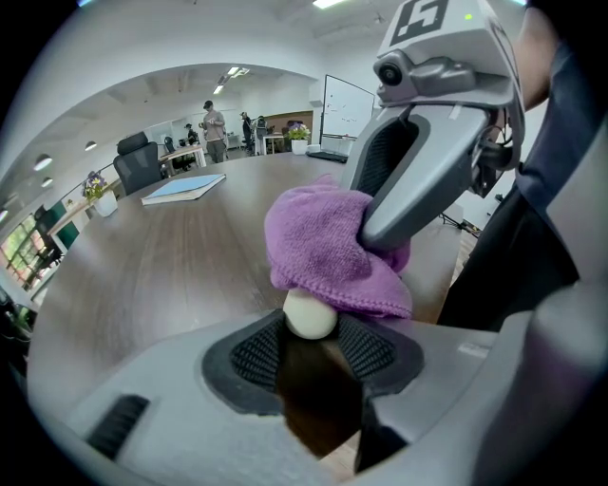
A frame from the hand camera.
Tell me the distance from the viewpoint to the fan near (311, 316). Roughly is fine. -> 72 millimetres
The purple cloth near (327, 252) — depth? Roughly is fine. -> 83 millimetres
The purple cloth near (327, 252) and the fan near (311, 316): distance? Roughly is fine. -> 38 millimetres
what's the real distance the point at (339, 302) to the point at (331, 324)
Roughly is fine. -> 17 millimetres
